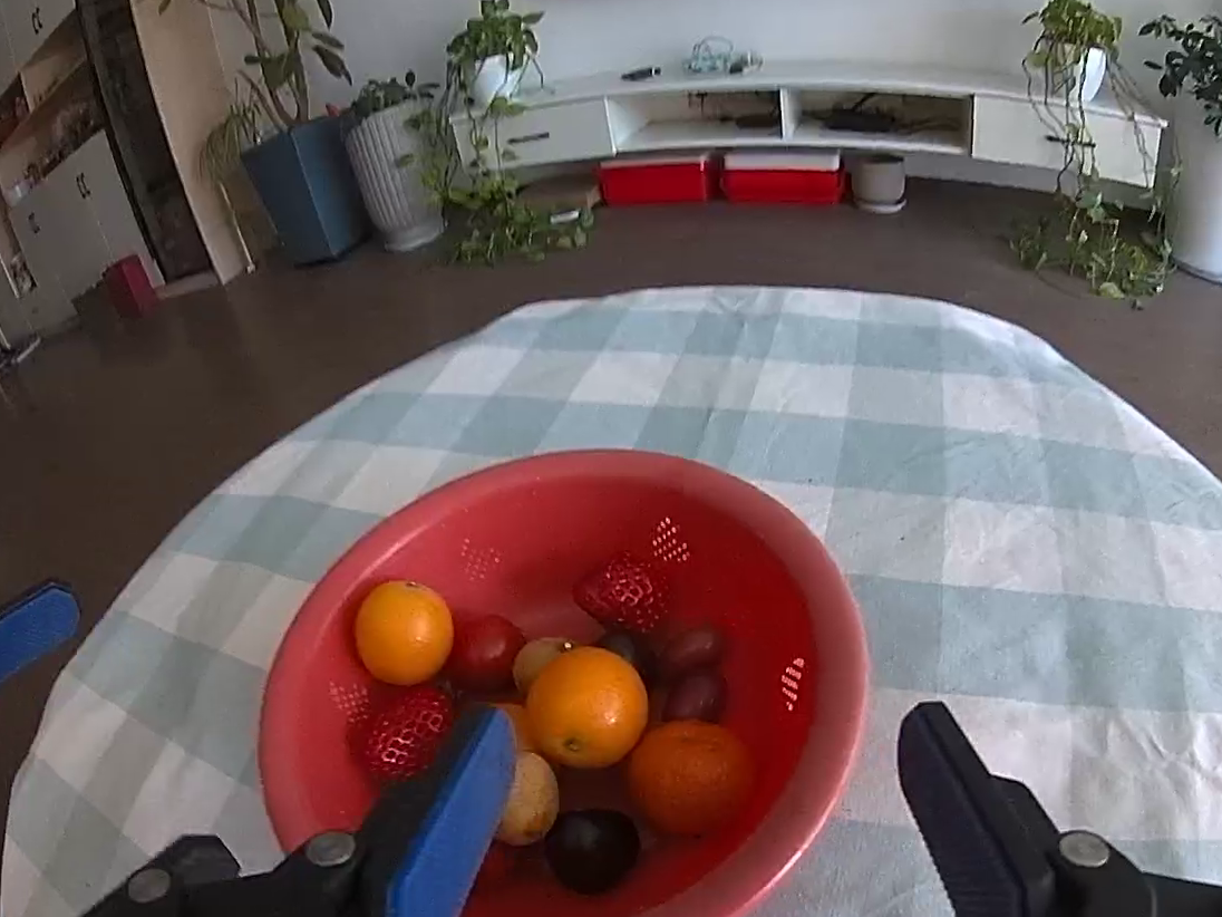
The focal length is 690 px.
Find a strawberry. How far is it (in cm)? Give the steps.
Location: (623, 596)
Opposite edges: (592, 571), (664, 620)
Apparent size = sqrt((664 - 592)^2 + (620 - 571)^2) = 87 px
Physical size: about 3.2 cm
Depth = focal length * physical size / apparent size = 690 * 3.2 / 87 = 25.4 cm
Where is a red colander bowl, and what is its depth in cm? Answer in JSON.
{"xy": [506, 540], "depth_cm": 26.7}
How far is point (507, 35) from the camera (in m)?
1.56
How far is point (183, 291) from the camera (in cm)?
242.1
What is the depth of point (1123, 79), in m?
1.27
